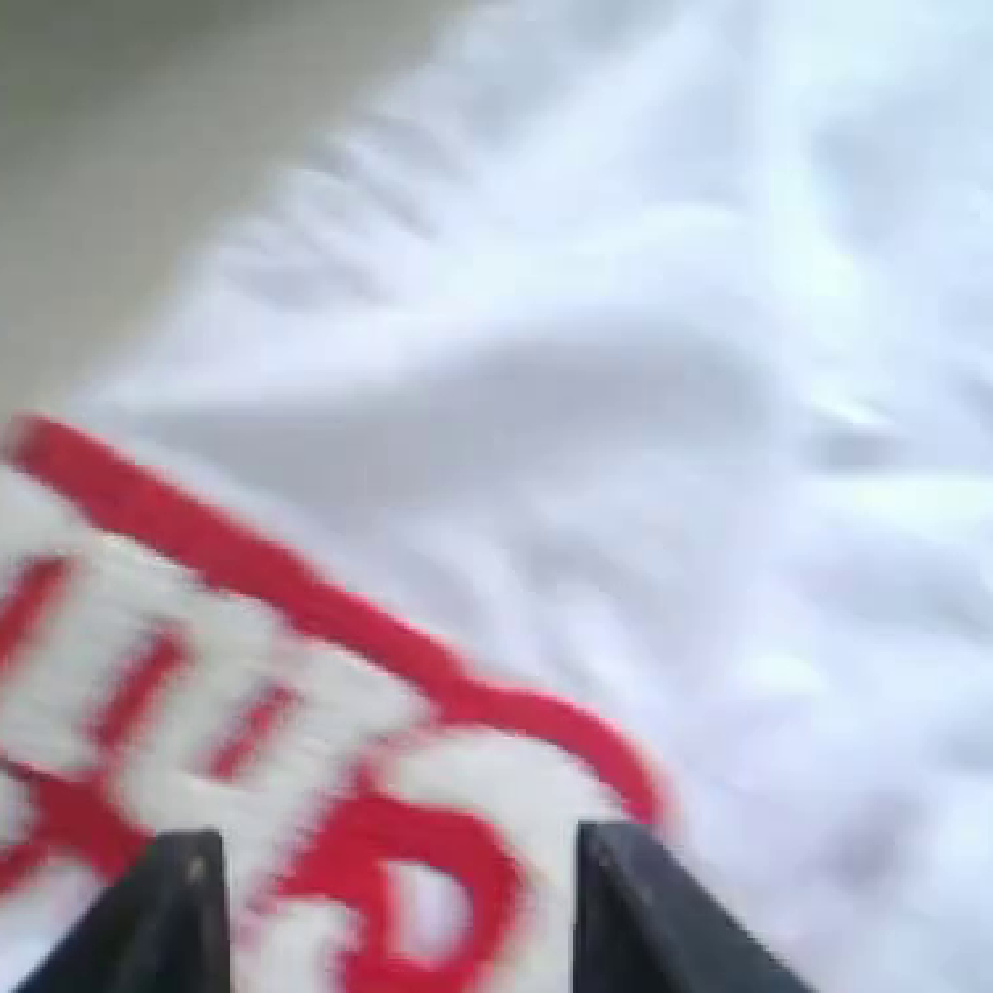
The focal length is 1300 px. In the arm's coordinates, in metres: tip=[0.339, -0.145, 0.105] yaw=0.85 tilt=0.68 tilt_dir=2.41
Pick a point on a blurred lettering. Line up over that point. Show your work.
Blurred lettering: pixel (254, 790)
Where the gripper would land: (382, 964)
Error right in the picture ≈ -0.025 m
Error up in the picture ≈ 0.031 m
Picture right, in the arm's axes = (cos(yaw), sin(yaw)) = (cos(0.85), sin(0.85)) = (0.660, 0.751)
Picture up, in the arm's axes = (-sin(yaw), cos(yaw)) = (-0.751, 0.660)
Move = error right * picture right + error up * picture up = -0.025 * (0.660, 0.751) + 0.031 * (-0.751, 0.660) = (-0.040, 0.002) m
Target = tip + move = (0.339, -0.145) + (-0.040, 0.002) = (0.299, -0.143) m
Length of the move = sqrt((-0.040)^2 + 0.002^2) = 0.040 m
Lined up to begin with (within 0.02 m)? 0.040 >= 0.02, so no
